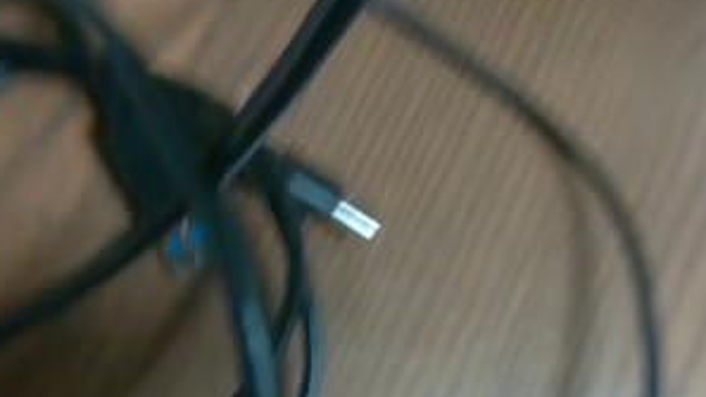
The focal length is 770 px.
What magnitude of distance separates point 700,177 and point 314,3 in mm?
136

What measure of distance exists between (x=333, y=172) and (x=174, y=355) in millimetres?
64

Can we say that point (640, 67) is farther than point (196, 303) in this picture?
Yes

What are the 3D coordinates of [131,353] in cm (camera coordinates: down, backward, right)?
(3.7, -19.0, -5.2)

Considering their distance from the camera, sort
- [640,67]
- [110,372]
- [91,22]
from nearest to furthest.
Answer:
1. [110,372]
2. [91,22]
3. [640,67]

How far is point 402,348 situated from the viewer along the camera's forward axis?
0.20 m

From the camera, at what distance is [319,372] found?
19.8 cm

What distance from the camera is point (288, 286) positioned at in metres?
0.20

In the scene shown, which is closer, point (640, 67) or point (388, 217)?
point (388, 217)

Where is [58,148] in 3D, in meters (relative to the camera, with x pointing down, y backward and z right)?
(-0.012, -0.202, -0.071)

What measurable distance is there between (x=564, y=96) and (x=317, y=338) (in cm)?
11.2

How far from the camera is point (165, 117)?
0.21 m

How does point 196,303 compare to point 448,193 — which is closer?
point 196,303

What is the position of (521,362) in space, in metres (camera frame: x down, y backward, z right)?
(0.046, -0.212, 0.048)

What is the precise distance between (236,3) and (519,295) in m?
0.11

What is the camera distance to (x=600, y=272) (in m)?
0.23

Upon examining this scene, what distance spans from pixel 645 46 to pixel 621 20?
0.040 ft

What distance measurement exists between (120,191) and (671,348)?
0.536 feet

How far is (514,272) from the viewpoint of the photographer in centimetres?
22.1

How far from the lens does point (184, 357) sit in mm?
192

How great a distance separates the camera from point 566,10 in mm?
255

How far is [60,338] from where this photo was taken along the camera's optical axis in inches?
7.39

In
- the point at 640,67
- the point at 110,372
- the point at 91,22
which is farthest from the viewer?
the point at 640,67
